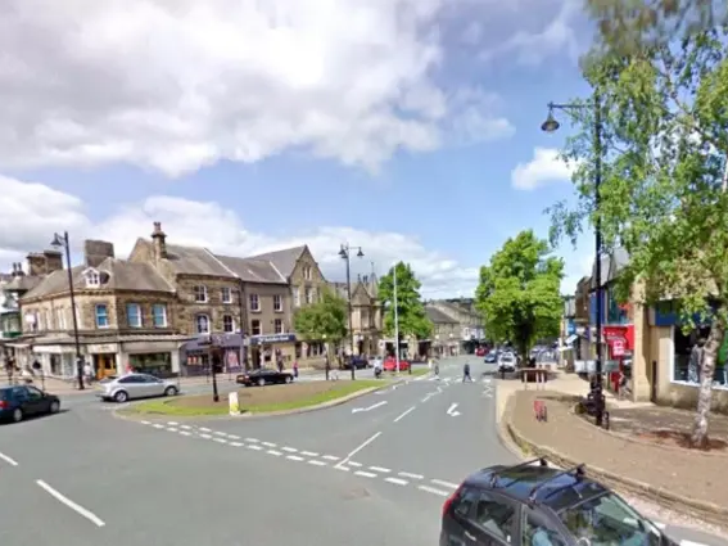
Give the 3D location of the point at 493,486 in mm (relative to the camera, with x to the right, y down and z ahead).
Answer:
(1517, 2497, 5120)

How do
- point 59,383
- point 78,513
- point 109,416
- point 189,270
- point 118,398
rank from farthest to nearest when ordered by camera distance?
point 189,270 > point 59,383 > point 118,398 > point 109,416 > point 78,513

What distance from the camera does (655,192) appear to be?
9.42 metres

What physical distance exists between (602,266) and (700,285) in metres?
18.5

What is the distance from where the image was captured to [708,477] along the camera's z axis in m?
7.95

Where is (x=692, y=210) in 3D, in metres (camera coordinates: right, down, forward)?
(7.33, -1.40, 9.77)

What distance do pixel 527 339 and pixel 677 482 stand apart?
2532cm

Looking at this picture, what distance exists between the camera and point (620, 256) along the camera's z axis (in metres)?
24.8

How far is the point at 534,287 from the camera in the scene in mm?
30198

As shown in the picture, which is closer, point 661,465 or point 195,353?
point 661,465

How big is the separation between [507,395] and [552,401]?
494cm

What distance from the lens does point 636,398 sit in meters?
18.6

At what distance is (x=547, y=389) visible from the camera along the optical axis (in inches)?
902

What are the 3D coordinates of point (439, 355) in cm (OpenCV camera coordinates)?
(1320, 1436, 7631)

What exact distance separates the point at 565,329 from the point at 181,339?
118 ft

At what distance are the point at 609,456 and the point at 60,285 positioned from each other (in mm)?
41235

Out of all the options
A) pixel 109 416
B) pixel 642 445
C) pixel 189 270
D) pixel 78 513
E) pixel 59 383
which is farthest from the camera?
pixel 189 270

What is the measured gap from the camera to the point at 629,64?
32.6 feet

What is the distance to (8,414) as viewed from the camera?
54.2 feet

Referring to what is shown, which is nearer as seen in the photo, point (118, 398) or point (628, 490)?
point (628, 490)

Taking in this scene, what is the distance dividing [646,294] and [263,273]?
130 feet

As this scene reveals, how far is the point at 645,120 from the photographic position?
10.1 meters

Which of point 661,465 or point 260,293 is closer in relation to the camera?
point 661,465
